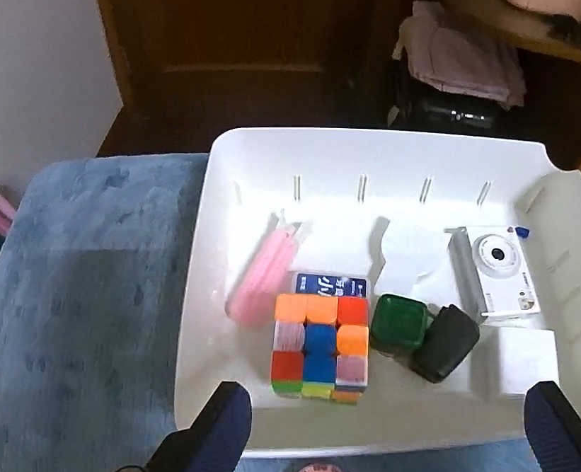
For the pink bar seen at (266, 275) versus the puzzle cube seen at (320, 347), the deeper object is the pink bar.
Judging by eye, the green box seen at (398, 325) is 288mm from the camera.
The point at (451, 369) sits 289mm from the camera.
A string stretched from the pink bar seen at (266, 275) to the white block seen at (517, 364) would measure 203mm.
The white block seen at (517, 364) is at a depth of 275mm.
The segment joining the black case seen at (446, 344) and the green box seen at (398, 325) has a length of 43mm.
Subtracting the depth of the point at (202, 241) from that of the desk seen at (85, 296) gives 60mm.
